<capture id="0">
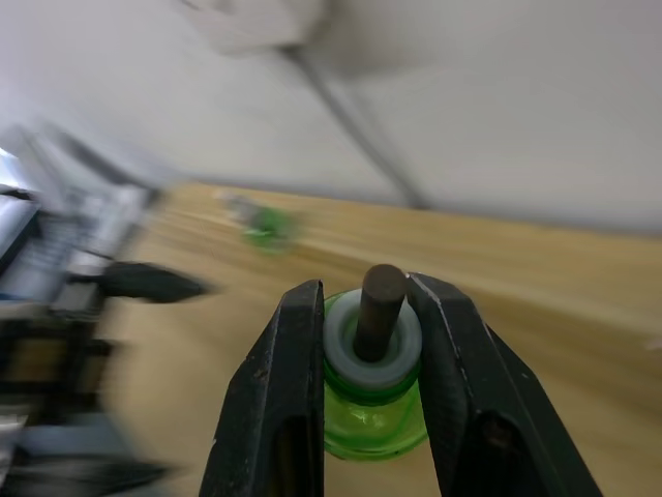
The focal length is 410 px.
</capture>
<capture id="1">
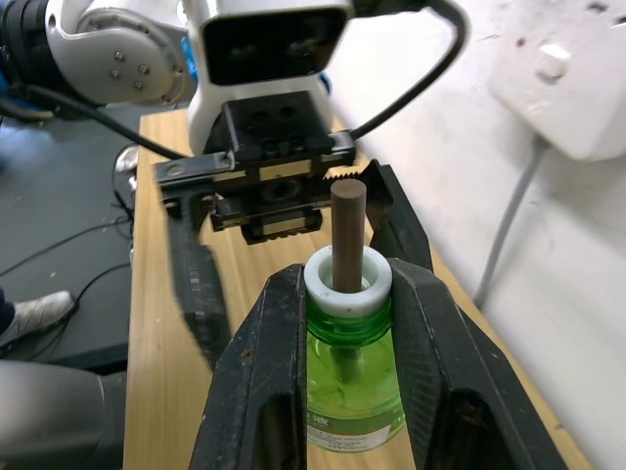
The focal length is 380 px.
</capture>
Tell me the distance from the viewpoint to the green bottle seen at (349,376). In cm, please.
around 9.8 centimeters
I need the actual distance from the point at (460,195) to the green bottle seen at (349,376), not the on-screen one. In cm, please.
around 26.6 centimeters
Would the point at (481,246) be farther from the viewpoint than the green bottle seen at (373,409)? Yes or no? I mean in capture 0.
yes
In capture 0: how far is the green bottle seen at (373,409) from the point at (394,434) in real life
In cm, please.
around 1.1 centimeters
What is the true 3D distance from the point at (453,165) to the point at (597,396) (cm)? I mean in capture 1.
around 19.2 centimeters
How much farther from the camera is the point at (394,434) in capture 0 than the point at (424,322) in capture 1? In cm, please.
2.1 centimeters
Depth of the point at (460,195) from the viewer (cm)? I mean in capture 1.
around 32.7 centimeters
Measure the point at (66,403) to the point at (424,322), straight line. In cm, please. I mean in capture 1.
around 41.0 centimeters
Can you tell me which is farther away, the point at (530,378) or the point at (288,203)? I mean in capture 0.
the point at (288,203)
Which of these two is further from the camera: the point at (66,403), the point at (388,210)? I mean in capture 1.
the point at (66,403)
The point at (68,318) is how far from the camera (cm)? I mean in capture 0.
around 19.3 centimeters
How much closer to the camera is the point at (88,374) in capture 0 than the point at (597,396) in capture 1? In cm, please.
3.5 centimeters
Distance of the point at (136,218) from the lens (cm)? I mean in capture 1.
around 42.6 centimeters
